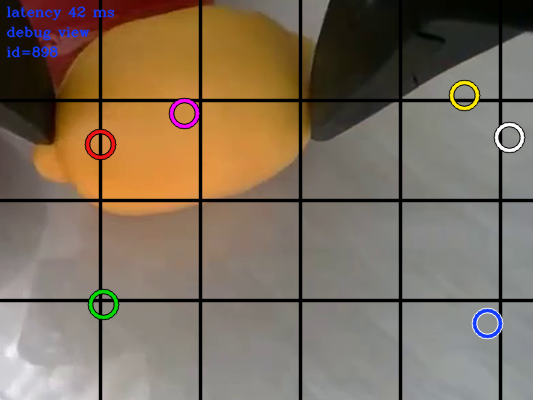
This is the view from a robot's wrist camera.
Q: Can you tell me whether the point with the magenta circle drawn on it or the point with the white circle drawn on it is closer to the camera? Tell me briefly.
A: The point with the magenta circle drawn on it is nearer.
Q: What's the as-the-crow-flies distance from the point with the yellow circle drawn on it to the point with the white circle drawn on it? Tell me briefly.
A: Approximately 20 millimeters.
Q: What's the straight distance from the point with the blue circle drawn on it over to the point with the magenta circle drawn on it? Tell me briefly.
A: They're about 96 millimeters apart.
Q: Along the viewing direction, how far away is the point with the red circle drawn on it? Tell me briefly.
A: Somewhere near 97 millimeters.
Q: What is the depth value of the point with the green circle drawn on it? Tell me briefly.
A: Roughly 118 millimeters from the viewpoint.
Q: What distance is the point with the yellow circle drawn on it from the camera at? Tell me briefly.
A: Close to 156 millimeters.
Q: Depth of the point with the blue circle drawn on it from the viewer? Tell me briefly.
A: 124 millimeters, roughly.
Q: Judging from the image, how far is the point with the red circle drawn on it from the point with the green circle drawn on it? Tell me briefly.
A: I'd say 47 millimeters.
